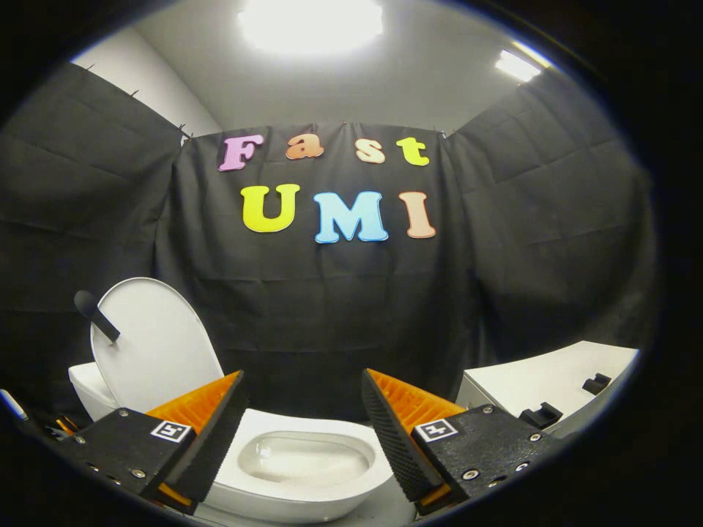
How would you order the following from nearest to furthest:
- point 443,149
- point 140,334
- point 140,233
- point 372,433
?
point 140,334
point 372,433
point 140,233
point 443,149

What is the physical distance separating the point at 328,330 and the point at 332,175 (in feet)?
3.195

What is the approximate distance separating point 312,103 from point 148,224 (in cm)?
223.9

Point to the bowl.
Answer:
(304, 468)

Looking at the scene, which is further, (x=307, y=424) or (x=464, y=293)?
(x=464, y=293)

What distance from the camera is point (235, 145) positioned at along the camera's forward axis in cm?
125.0

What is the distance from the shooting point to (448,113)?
2.020 meters

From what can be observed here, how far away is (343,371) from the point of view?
1.116m

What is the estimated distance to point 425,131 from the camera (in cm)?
147.0

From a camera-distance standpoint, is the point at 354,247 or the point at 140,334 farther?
the point at 354,247

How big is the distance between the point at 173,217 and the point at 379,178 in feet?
4.079

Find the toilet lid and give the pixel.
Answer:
[154,351]

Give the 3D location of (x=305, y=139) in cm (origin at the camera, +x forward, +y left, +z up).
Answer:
(133.5, 25.9, 92.2)

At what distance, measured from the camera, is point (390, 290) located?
1212 mm

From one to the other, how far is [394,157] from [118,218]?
1637mm

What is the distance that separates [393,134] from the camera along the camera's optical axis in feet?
4.684

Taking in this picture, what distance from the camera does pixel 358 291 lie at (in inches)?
46.69

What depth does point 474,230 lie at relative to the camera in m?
1.254

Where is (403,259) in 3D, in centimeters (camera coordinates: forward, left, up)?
(124.9, -27.8, 2.6)
